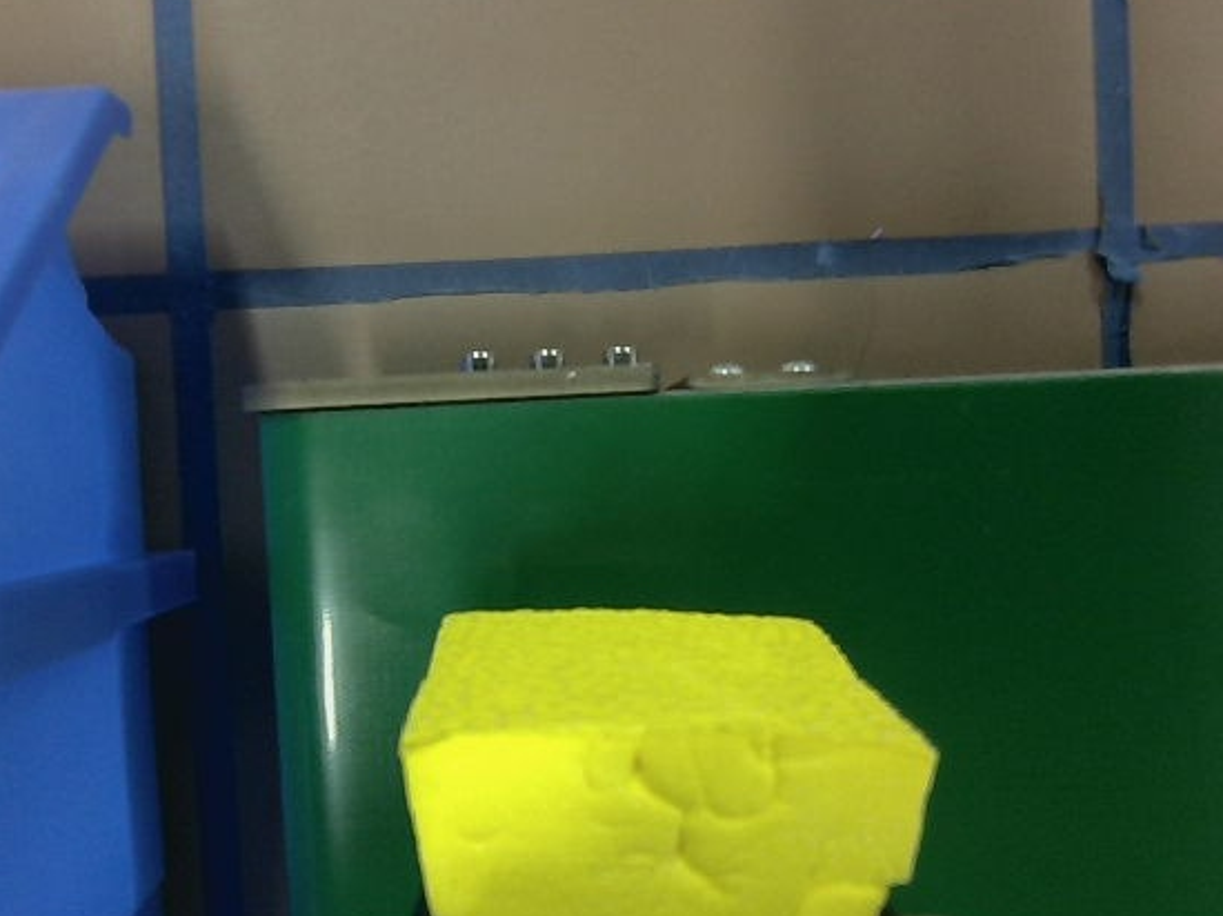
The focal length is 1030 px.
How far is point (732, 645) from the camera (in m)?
0.13
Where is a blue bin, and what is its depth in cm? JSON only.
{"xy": [1, 585], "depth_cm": 17.3}
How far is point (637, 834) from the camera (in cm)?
11.2
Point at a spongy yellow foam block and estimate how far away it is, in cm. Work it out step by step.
Pixel: (668, 803)
Edge pixels: (414, 822), (919, 822)
Size in pixels = 919 − 414 = 505 px
Physical size ≈ 5.5 cm
Depth = focal length × physical size / size in pixels = 1030 × 5.5 / 505 = 11.2 cm
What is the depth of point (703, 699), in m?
0.12
